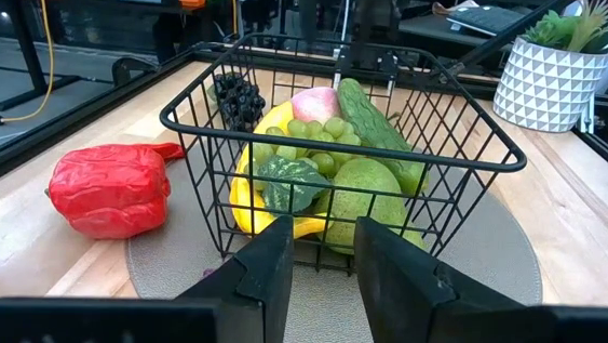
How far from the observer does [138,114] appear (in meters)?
0.52

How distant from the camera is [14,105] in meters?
2.39

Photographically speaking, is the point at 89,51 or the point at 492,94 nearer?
the point at 492,94

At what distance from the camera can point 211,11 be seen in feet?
7.83

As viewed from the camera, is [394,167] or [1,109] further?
[1,109]

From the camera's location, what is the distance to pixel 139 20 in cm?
316.3

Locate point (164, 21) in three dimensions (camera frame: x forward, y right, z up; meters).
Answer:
(2.483, -1.008, 1.085)

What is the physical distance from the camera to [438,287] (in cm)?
6.4

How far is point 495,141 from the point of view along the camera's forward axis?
0.52 m

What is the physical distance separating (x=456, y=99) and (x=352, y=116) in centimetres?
38.8

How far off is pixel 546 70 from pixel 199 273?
0.56 m

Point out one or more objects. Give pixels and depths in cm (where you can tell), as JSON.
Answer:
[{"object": "pear", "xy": [361, 198]}, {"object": "banana", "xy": [241, 194], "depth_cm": 28.9}, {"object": "red pepper", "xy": [108, 189], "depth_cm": 27.1}, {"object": "green grapes", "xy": [324, 163], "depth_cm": 29.9}, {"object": "cucumber", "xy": [370, 124], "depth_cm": 34.4}]

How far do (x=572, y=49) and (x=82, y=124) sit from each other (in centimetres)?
70.3

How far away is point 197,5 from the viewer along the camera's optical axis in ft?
6.64

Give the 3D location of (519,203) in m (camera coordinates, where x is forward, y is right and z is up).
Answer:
(0.392, 0.239, -0.036)

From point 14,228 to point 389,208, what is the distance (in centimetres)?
32.2

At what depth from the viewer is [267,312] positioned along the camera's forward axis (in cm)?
6.3

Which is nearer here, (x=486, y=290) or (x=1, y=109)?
(x=486, y=290)
